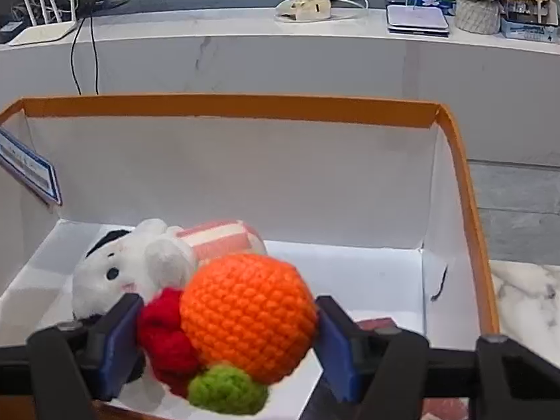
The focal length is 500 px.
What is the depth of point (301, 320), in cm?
12.0
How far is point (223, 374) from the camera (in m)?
0.11
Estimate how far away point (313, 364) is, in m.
0.27
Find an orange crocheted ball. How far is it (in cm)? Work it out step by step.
Pixel: (249, 315)
Edge pixels: (182, 294), (313, 335)
Apparent span = √((313 − 182)² + (335 − 294)²) = 137 px
Actual span ≈ 3.5 cm
Depth = focal length × actual span / apparent span = 500 × 3.5 / 137 = 12.8 cm
